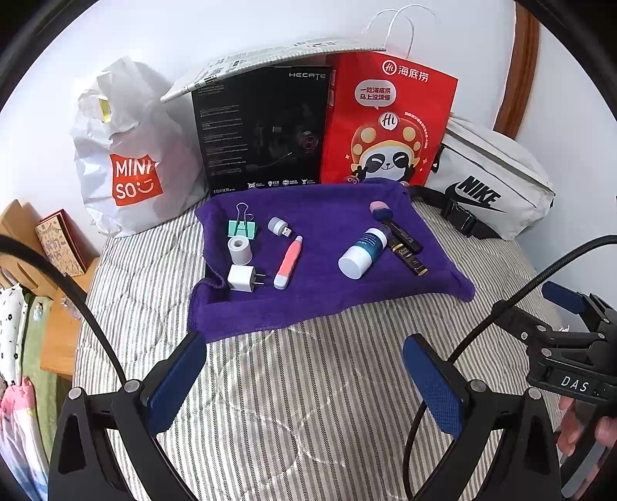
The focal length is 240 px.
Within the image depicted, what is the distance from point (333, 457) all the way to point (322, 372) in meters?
0.098

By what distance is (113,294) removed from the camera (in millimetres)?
279

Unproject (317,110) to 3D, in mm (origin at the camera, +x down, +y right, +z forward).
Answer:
(-249, 23, 314)

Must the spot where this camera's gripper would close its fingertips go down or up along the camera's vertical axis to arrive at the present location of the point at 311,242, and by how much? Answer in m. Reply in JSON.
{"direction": "up", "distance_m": 0.071}

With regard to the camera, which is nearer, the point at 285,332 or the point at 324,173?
the point at 285,332

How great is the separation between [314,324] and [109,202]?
14.48 inches

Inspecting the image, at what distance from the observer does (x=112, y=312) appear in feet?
0.857

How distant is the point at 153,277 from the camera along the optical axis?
0.303 meters

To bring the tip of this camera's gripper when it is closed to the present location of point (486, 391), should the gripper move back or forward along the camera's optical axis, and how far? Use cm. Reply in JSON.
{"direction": "back", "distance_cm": 7.3}

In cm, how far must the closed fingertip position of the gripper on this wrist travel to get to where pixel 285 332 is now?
14.5

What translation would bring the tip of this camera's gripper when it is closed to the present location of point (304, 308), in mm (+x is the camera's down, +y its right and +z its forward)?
(12, 1, 131)

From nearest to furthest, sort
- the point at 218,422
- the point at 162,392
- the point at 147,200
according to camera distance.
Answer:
the point at 162,392
the point at 218,422
the point at 147,200

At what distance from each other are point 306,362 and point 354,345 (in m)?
0.060

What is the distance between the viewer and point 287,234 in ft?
1.119

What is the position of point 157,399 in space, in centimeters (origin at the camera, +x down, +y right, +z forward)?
(4.6, -5.1, 6.1)

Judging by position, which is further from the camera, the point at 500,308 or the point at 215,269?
the point at 215,269

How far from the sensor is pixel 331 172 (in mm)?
399

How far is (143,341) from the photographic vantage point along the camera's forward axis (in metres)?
0.244

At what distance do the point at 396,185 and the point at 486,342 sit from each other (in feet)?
1.013

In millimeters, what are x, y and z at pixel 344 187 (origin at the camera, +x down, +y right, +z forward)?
(-138, 71, 389)

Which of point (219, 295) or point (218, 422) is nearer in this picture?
point (218, 422)

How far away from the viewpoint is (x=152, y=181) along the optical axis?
0.275 metres

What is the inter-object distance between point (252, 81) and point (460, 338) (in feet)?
1.532

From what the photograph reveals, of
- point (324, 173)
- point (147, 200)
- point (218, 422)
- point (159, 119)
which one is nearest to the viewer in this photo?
point (218, 422)

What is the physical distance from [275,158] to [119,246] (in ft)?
1.078

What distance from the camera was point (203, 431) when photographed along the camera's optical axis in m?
0.189

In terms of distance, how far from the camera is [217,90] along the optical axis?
0.839ft
